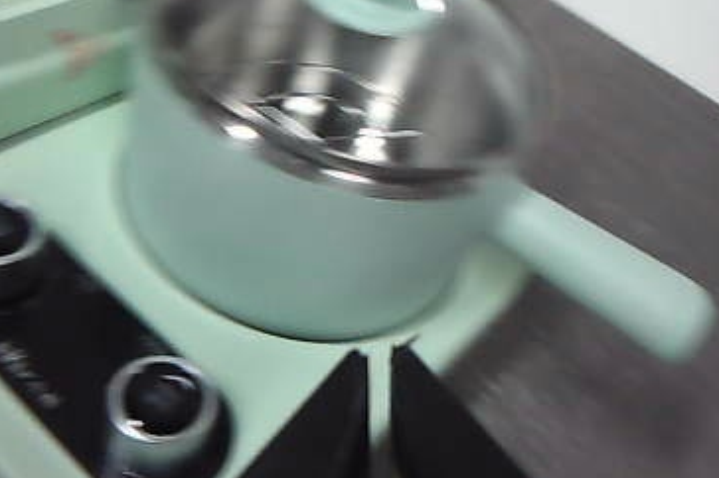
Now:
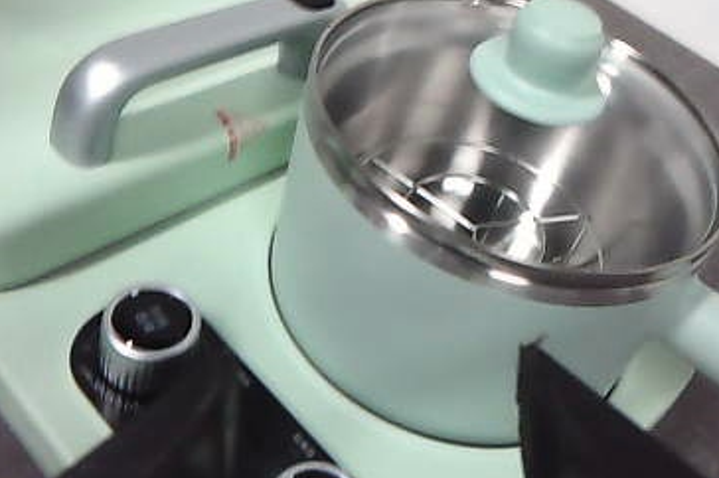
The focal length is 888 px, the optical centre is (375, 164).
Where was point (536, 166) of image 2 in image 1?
[377, 85]
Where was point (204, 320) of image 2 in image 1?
[49, 230]
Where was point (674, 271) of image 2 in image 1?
[491, 165]
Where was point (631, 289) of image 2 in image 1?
[454, 183]
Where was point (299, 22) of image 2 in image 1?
out of view
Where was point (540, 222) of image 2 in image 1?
[383, 136]
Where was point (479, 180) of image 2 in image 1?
[322, 98]
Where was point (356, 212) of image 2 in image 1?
[193, 113]
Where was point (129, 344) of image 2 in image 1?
out of view
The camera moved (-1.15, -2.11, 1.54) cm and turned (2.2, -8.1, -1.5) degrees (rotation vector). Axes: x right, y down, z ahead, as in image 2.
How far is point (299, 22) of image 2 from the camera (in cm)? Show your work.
Match in image 1: out of view, so can't triangulate
Depth by eye ≈ 36.6 cm
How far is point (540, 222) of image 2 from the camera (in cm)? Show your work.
Match in image 1: (383, 136)
Lens distortion: small
With the camera's turn undone = (383, 136) rotated by (-2.2, 8.1, 1.5) degrees = (510, 172)
Shift in y = 172 - 222 = -50 px
Pixels from centre = 172 - 164 = 8 px
Depth = (focal length × move down - pixels from centre × move ahead) / shift = (888 × (-2.11) - 8 × 1.54) / (-50) = (-1873.68 - 12.32) / (-50) = -1886 / (-50) = 37.7 cm
